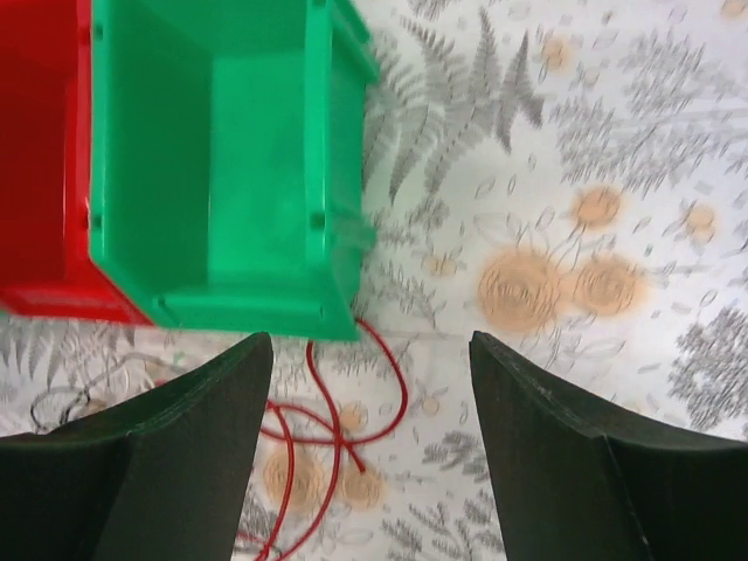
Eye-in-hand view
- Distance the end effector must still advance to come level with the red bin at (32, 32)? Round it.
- approx. 0.19 m
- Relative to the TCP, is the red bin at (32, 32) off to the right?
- no
